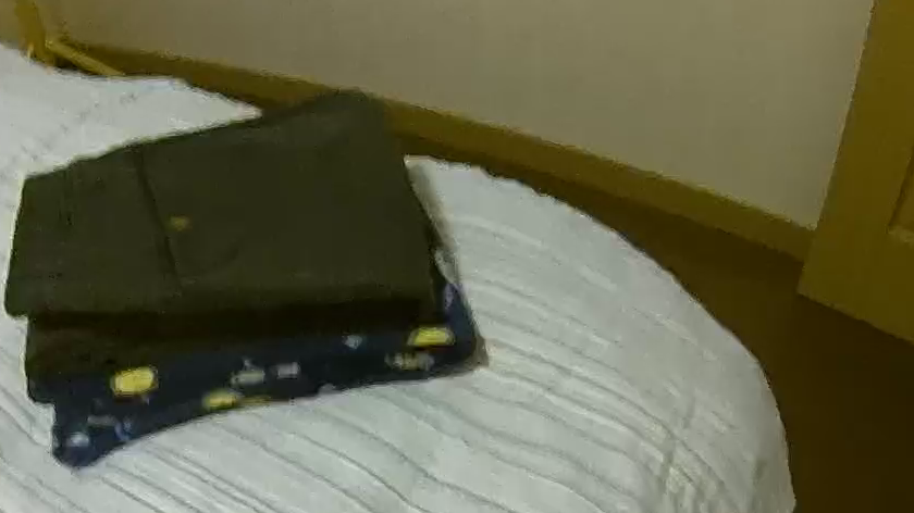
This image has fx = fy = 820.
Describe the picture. A small stack of folded dark cloth items, one of them navy with a yellow and white pattern, sits on a white ridged bedcover near a pale wall with wooden trim.
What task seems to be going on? Folding and stacking clothes
Depth reading at the black garment seen at (220, 222)? Answer in millimeters. Reply in plain English. Maybe 560 millimeters.
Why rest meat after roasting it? To keep it juicy
